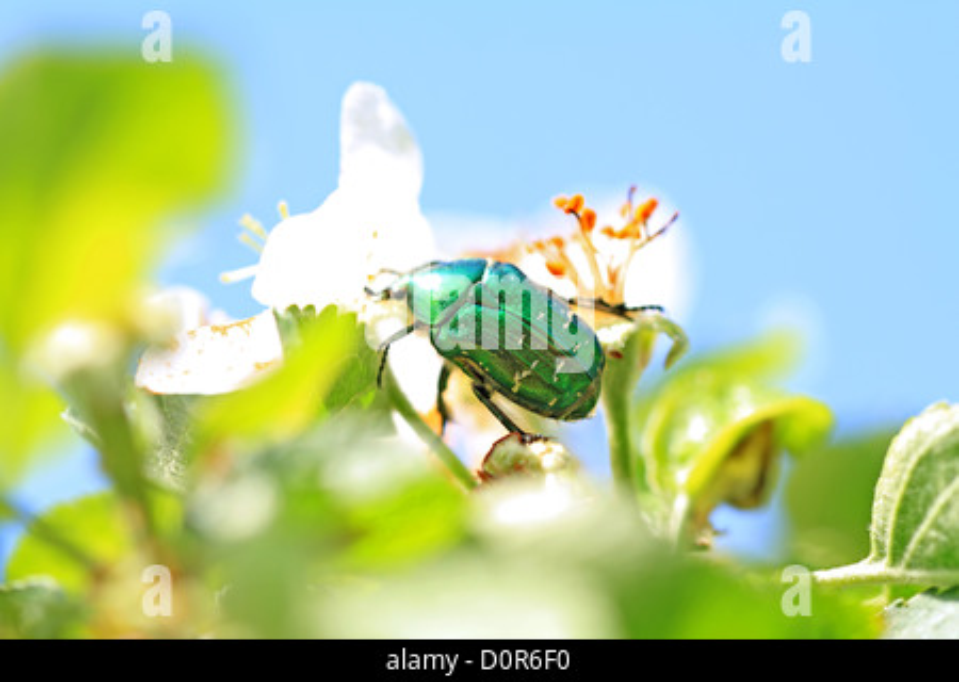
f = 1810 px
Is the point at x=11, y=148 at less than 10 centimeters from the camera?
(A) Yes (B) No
(A)

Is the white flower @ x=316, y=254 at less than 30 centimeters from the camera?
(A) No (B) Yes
(B)

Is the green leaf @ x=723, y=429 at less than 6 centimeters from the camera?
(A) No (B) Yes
(A)

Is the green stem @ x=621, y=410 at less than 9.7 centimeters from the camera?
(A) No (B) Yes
(A)

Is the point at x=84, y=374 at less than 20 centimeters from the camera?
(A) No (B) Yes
(B)

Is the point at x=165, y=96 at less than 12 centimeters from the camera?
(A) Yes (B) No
(A)

